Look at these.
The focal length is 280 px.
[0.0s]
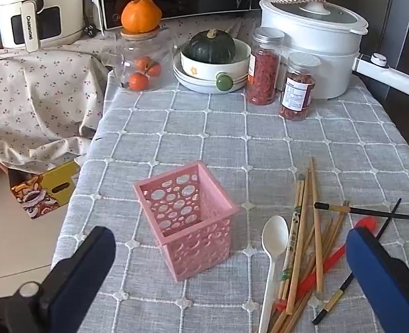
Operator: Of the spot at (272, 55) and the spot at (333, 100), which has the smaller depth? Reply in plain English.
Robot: Should be the spot at (272, 55).
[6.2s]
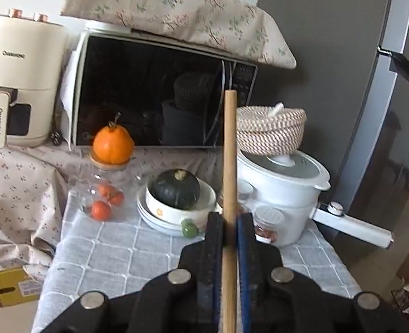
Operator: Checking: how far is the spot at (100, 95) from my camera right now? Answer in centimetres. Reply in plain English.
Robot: About 54.7 cm from the camera.
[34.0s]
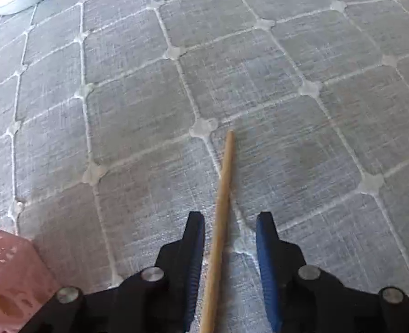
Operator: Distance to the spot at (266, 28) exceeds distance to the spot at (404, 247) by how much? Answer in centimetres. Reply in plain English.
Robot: Roughly 7.3 cm farther from the camera.
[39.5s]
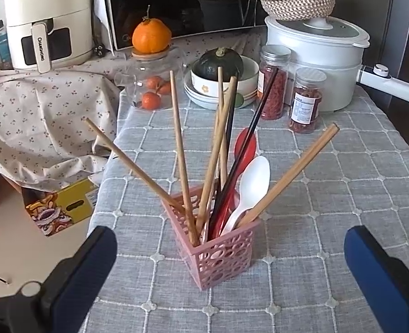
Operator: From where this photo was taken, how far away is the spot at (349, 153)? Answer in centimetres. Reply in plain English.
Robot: Estimated at 47.4 cm.
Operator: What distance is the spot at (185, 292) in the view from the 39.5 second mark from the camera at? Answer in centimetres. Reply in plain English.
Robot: That's 31.1 cm.
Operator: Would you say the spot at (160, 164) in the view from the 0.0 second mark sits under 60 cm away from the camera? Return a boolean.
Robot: True
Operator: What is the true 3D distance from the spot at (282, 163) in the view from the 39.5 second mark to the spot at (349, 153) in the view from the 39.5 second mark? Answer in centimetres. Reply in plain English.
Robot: Around 13.9 cm, point to point.
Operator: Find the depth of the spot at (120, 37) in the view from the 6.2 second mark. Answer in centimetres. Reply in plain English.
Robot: The camera is 51.1 cm from the spot at (120, 37) in the view from the 6.2 second mark.
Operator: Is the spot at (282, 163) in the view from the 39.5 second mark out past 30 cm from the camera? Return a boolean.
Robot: True
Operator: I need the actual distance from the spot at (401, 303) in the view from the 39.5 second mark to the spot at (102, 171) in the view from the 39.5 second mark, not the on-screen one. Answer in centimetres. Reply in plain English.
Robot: approx 74.9 cm
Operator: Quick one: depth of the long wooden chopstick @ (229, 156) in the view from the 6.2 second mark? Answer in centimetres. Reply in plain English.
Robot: About 14.9 cm from the camera.
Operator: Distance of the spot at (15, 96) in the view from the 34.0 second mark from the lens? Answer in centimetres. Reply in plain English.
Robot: Looks like 20.5 cm.
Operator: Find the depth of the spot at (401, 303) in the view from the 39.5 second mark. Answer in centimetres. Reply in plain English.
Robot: Maybe 6.1 cm.
